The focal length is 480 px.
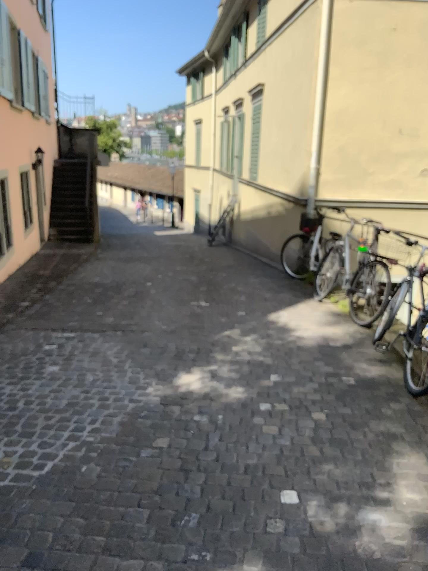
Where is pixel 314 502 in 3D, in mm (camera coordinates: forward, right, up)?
(2162, 446, -978)

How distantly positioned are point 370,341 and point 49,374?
109 inches

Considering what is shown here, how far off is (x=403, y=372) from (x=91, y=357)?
98.1 inches

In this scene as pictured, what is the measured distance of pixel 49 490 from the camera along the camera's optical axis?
7.36ft

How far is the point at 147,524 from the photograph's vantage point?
202 centimetres

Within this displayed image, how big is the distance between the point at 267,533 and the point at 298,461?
562 millimetres

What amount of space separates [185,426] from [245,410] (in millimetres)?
426

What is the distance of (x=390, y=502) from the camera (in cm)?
218

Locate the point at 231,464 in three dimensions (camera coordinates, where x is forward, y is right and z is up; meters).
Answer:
(2.46, 0.09, -0.92)

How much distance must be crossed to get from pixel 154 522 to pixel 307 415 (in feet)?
4.23

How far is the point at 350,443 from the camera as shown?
2654 millimetres

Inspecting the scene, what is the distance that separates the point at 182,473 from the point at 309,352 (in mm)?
2046

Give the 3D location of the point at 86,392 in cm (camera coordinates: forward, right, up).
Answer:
(332, -88, -75)

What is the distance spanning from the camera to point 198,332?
4.75 m

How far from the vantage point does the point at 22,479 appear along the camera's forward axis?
7.63 feet

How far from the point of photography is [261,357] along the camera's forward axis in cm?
406

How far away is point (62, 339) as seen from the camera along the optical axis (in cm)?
449

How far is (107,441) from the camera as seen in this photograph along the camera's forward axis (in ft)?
8.79
